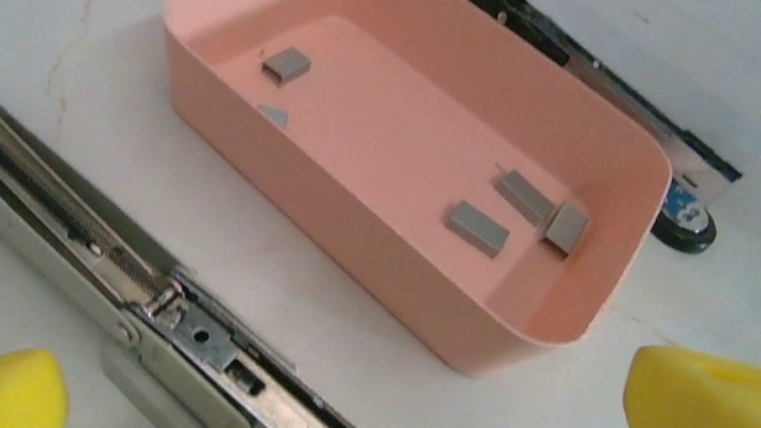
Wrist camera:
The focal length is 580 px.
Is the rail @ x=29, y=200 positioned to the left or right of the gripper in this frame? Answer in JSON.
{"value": "left"}
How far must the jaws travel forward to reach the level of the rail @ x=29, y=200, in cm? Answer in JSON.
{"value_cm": 7.2}
